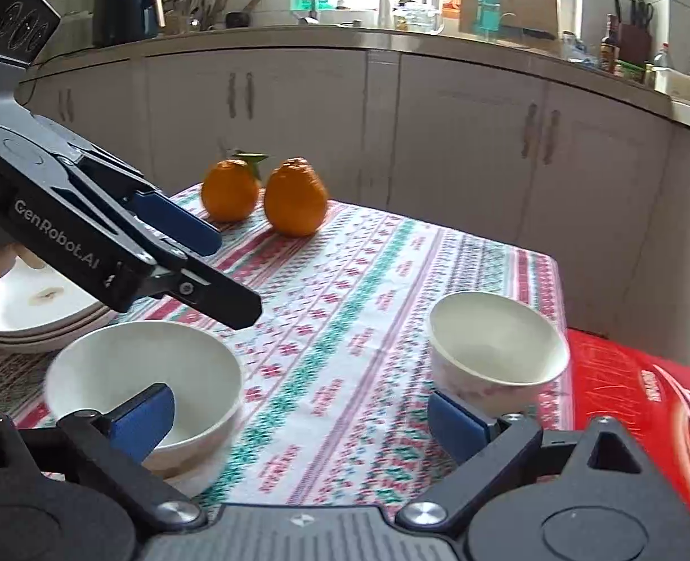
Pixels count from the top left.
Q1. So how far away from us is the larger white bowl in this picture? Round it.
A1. 24cm.

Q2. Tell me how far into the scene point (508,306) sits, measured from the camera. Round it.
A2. 32cm.

